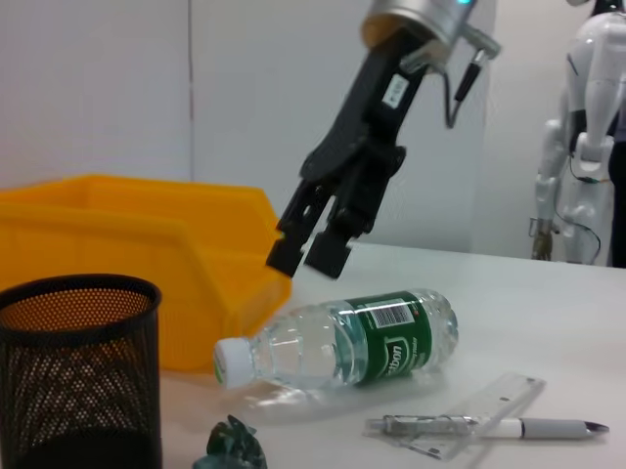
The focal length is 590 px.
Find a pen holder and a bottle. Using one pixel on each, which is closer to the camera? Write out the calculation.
Pen holder: at (79, 334), depth ≈ 26.3 cm
Bottle: at (359, 341), depth ≈ 40.3 cm
Compare the depths: 26.3 < 40.3
Closer to the camera: pen holder
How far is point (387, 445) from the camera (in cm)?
35.8
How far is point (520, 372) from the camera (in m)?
0.457
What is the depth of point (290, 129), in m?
0.814
